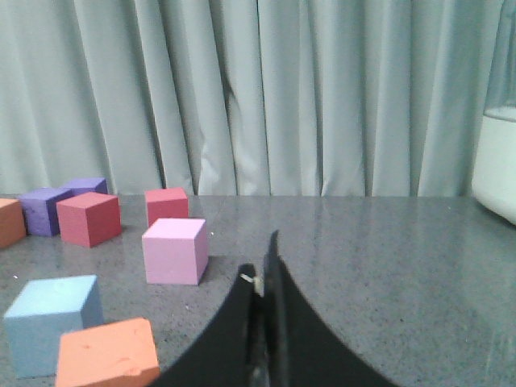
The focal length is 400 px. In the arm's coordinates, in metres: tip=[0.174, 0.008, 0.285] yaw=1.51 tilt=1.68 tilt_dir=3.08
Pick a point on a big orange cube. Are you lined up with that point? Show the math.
Big orange cube: at (114, 355)
Spot straight below the gripper: below the image
Gap right in the image: about -0.107 m
Gap up in the image: about 0.129 m
Image right, in the arm's axes = (cos(yaw), sin(yaw)) = (cos(1.51), sin(1.51)) = (0.061, 0.998)
Image up, in the arm's axes = (-sin(yaw), cos(yaw)) = (-0.998, 0.061)
Move = gap right * image right + gap up * image up = -0.107 * (0.061, 0.998) + 0.129 * (-0.998, 0.061) = (-0.135, -0.099) m
New position = tip + move = (0.174, 0.008) + (-0.135, -0.099) = (0.039, -0.091) m
Length of the move = sqrt((-0.135)^2 + (-0.099)^2) = 0.167 m
Lined up (within 0.02 m)? 0.167 >= 0.02, so no
